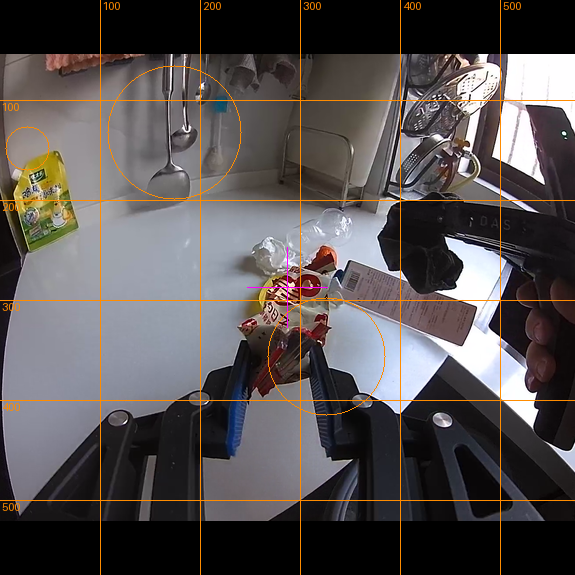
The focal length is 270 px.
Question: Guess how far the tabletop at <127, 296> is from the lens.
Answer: 11.9 inches.

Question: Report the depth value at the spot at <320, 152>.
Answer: 22.4 inches.

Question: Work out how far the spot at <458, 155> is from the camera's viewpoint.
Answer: 18.7 inches.

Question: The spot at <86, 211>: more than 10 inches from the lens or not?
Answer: Yes.

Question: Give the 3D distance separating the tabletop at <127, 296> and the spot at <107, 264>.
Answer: 3.9 inches.

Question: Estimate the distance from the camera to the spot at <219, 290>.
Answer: 13.1 inches.

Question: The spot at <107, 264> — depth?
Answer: 13.7 inches.

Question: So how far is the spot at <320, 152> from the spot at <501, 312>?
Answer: 20.2 inches.

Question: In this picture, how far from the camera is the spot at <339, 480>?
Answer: 7.0 inches.

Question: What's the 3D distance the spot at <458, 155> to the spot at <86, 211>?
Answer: 32.9 inches.

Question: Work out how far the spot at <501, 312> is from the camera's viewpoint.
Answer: 14.3 inches.

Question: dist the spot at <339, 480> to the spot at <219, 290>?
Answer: 10.1 inches.

